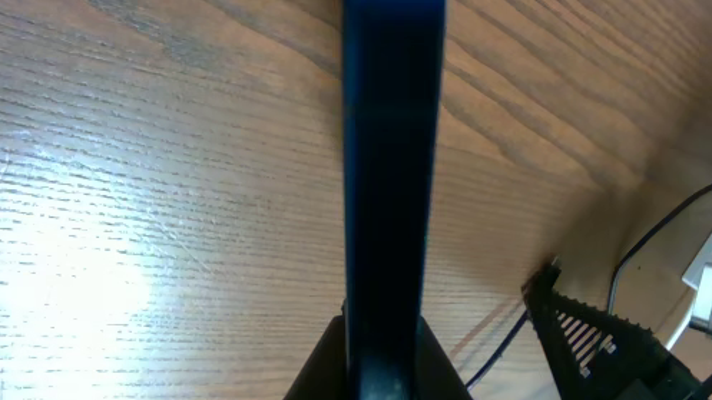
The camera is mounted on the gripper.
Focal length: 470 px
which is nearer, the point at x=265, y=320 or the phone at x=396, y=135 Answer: The phone at x=396, y=135 is in front.
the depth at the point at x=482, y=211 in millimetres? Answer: Around 270 millimetres.
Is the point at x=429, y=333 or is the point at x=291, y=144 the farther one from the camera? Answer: The point at x=291, y=144, it's more distant.
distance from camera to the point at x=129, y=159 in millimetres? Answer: 173 millimetres, roughly.
